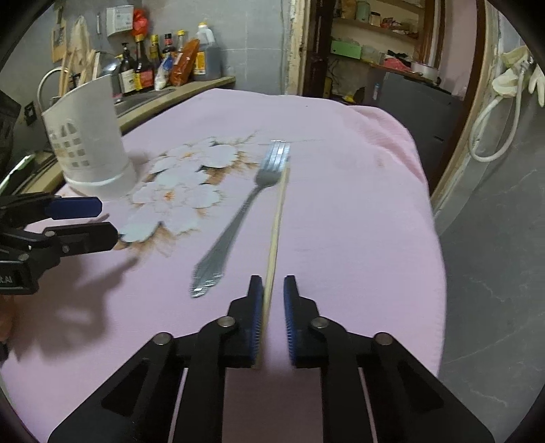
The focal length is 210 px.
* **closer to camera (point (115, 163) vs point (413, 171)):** point (115, 163)
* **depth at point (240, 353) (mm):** 64
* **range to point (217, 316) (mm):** 115
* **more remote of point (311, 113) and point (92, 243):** point (311, 113)
